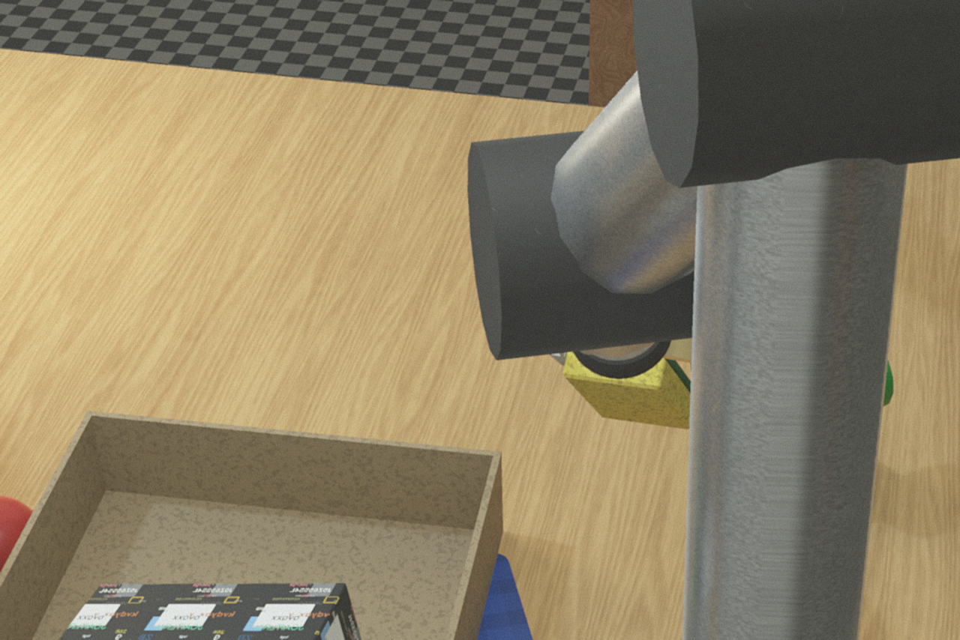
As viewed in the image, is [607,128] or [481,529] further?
[481,529]

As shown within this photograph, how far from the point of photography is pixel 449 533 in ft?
4.35

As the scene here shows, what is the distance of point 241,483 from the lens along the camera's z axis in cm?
134.2

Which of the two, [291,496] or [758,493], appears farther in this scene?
[291,496]

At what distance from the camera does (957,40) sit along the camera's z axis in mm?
670

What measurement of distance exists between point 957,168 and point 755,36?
108.8 cm

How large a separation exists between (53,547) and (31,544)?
41 millimetres

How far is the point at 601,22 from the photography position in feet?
9.39

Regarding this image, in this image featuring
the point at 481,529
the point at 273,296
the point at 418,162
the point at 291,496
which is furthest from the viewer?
the point at 418,162

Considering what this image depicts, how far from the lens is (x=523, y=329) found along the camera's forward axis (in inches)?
34.75

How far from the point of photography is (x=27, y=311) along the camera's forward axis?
155.5 centimetres

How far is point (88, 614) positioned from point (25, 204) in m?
0.68

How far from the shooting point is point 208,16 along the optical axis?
144.74 inches

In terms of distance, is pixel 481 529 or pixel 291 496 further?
pixel 291 496

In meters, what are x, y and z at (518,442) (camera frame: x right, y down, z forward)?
(0.029, 0.093, 1.407)

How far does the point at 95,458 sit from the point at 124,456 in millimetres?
20

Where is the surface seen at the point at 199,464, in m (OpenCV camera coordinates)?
(-0.201, 0.104, 1.337)

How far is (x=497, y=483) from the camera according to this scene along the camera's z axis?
4.199ft

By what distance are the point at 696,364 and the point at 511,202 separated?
129mm

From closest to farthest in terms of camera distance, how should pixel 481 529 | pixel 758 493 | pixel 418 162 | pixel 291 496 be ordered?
pixel 758 493, pixel 481 529, pixel 291 496, pixel 418 162

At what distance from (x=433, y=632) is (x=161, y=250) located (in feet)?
1.71

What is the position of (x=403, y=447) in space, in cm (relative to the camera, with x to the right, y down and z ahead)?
(-5.3, 8.9, 129.3)

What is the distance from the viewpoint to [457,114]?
70.60 inches
